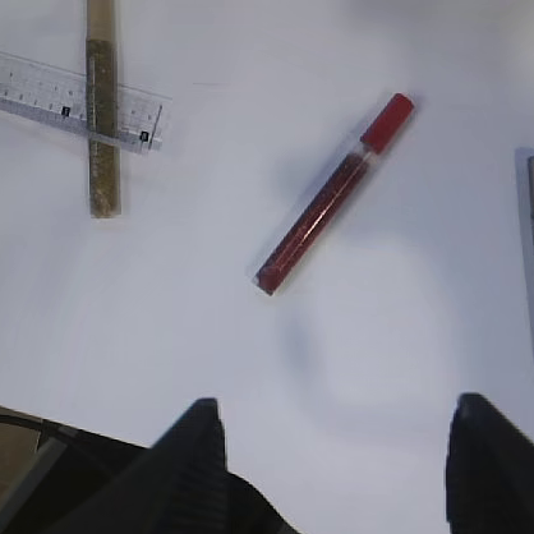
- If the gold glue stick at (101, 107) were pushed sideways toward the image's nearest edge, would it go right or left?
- left
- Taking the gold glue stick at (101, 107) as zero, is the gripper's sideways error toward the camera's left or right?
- right
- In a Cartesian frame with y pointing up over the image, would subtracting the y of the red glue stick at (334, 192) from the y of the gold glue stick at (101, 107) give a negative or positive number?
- positive
